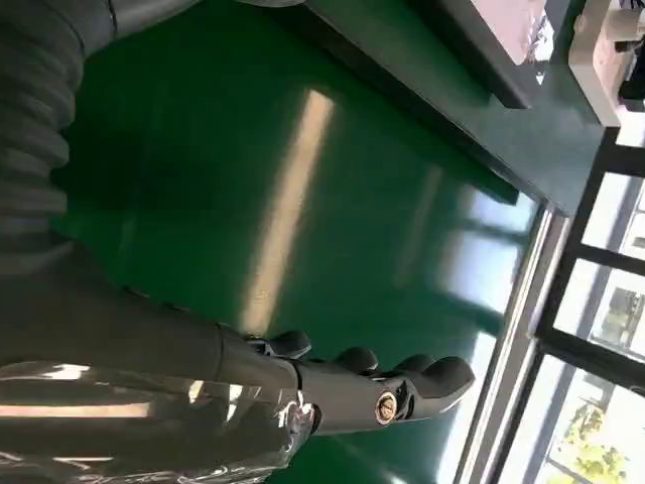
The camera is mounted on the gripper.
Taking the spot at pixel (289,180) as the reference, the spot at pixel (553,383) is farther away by two hundred three centimetres.
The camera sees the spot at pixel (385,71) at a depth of thirty-two centimetres.
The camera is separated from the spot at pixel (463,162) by forty-nine centimetres.
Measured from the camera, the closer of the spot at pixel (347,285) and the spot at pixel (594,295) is the spot at pixel (347,285).
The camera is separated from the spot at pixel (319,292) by thirty-nine centimetres.
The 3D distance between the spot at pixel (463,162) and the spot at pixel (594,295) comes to two hundred thirty-one centimetres.
